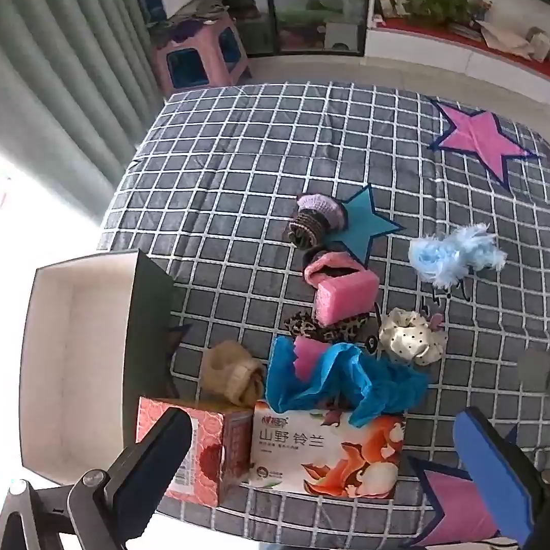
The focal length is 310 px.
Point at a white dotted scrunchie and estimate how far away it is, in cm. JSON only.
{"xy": [411, 338], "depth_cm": 31.6}
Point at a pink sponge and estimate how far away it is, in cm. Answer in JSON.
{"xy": [345, 295], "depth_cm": 31.4}
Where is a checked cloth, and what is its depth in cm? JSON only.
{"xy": [483, 218], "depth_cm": 41.4}
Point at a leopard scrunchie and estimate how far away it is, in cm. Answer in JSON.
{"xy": [322, 333], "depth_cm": 32.9}
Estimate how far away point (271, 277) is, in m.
0.392
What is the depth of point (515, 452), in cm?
7.5
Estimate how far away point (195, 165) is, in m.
0.435
